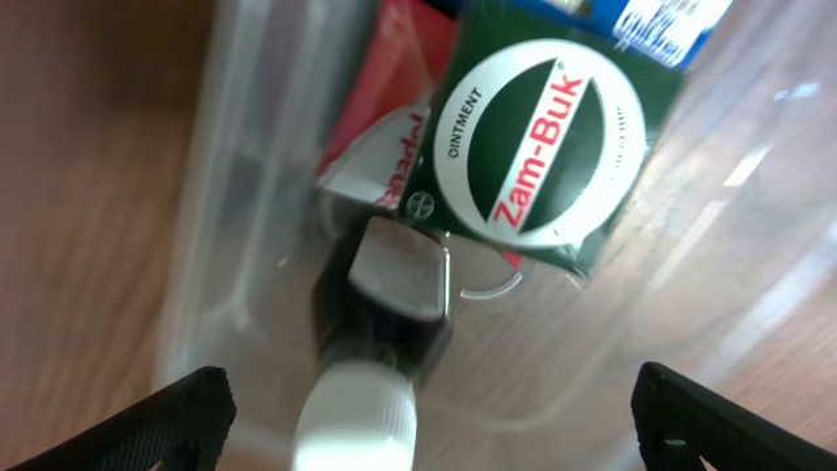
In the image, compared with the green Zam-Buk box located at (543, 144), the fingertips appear lower.
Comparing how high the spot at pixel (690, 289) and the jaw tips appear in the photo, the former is higher.
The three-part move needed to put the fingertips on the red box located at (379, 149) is 1cm left, 4cm up and 7cm forward.
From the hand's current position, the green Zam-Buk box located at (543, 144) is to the right.
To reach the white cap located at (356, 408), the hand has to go left.
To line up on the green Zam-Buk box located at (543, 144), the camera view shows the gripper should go up.
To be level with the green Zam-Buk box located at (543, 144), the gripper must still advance 4cm.
